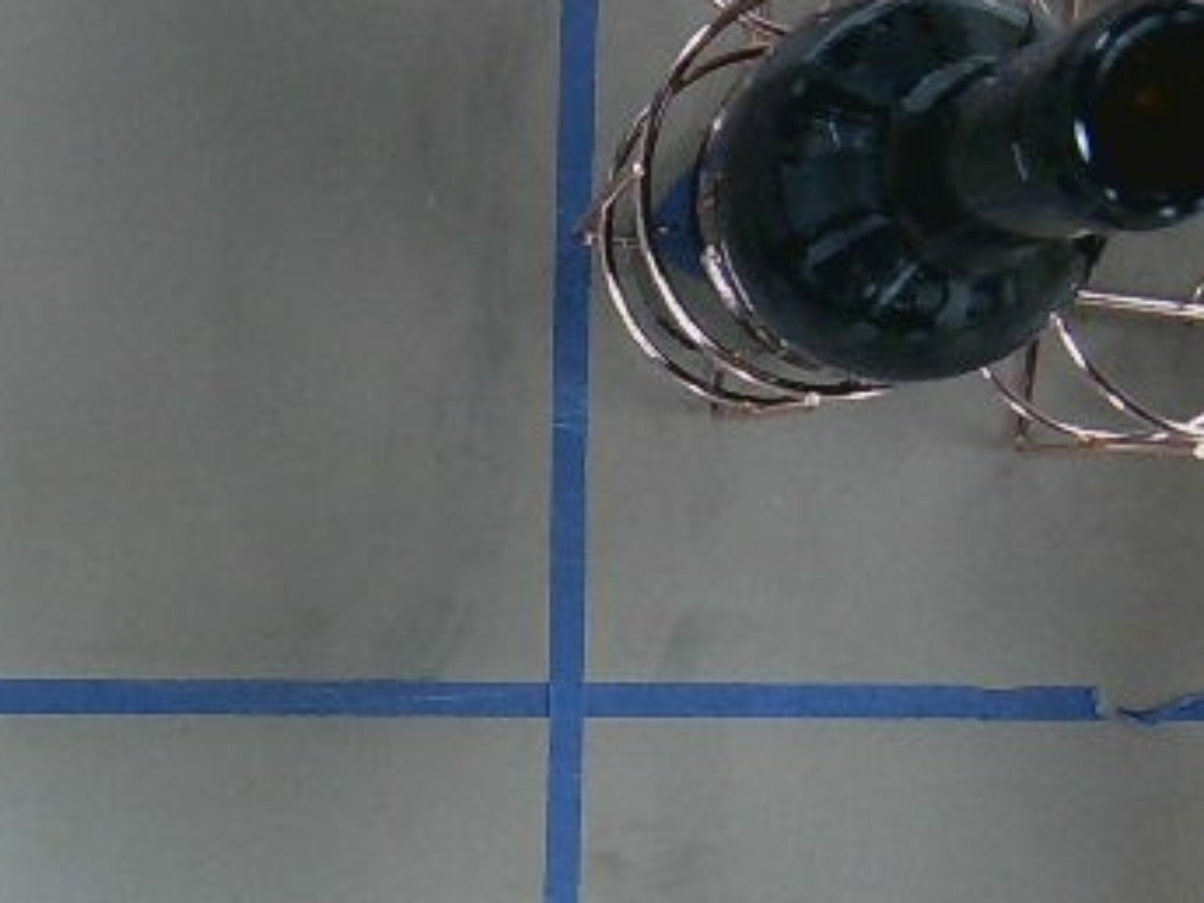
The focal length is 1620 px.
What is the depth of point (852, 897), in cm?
46.9
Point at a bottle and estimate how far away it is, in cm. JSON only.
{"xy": [915, 180], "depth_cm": 25.8}
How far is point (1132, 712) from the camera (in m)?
0.467
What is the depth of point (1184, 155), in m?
0.201
